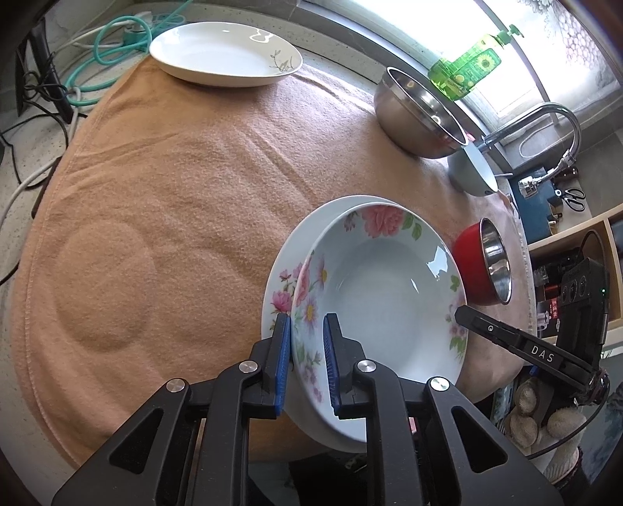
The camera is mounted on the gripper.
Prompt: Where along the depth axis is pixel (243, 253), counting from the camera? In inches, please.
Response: 6.2 inches

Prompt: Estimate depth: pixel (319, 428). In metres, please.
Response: 0.115 metres

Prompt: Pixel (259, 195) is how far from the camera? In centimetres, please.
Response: 17.3 centimetres

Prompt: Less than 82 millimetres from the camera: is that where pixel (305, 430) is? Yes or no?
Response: no

